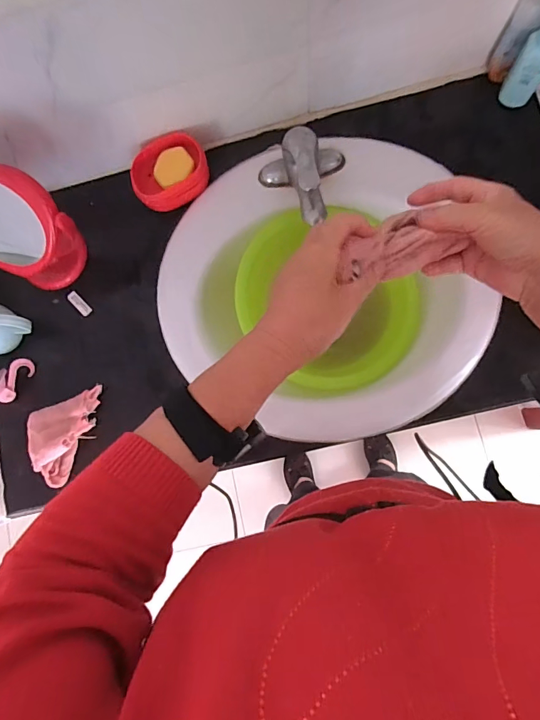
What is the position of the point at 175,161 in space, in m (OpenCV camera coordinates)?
(-0.143, -0.300, 0.629)

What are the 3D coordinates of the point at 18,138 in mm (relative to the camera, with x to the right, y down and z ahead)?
(-342, -302, 565)

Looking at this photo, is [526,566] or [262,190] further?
[262,190]

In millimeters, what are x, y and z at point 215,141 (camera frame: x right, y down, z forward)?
(-85, -343, 651)

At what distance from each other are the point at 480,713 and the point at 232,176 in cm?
65.1

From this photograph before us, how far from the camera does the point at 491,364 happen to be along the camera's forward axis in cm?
58.7

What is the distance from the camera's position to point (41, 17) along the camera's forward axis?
0.426 metres

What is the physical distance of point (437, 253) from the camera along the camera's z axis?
15.07 inches

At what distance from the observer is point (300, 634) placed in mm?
197

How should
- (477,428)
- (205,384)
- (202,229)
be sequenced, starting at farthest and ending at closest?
(477,428)
(202,229)
(205,384)

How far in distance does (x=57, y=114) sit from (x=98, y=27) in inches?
5.02

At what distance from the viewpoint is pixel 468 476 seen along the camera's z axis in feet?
4.394

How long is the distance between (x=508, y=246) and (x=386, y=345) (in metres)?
0.330

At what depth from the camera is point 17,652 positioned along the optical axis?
0.643 ft

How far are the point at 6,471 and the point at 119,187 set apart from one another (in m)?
0.470

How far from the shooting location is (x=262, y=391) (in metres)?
0.321

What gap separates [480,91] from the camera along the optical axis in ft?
2.077

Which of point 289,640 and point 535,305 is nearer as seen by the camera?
point 289,640

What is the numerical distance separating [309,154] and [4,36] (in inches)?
13.81

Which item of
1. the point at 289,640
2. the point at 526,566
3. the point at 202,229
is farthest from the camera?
the point at 202,229

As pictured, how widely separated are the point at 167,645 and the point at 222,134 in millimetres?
653

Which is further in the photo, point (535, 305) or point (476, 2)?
point (476, 2)

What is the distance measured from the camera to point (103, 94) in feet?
1.737
